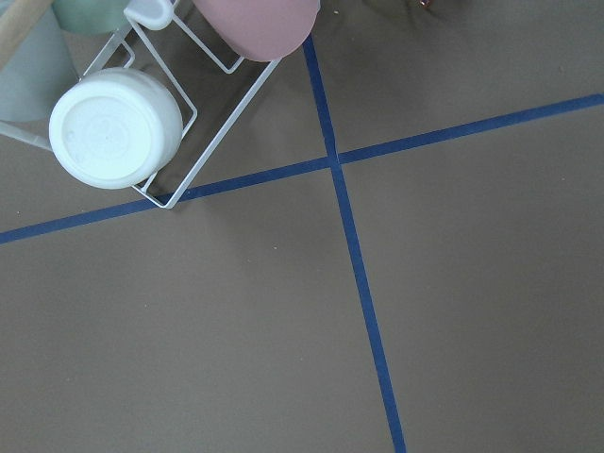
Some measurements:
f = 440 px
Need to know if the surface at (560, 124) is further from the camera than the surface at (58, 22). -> yes
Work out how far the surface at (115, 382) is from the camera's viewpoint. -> 15.5 inches
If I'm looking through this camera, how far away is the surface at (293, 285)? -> 15.1 inches
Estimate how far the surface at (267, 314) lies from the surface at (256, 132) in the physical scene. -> 6.3 inches
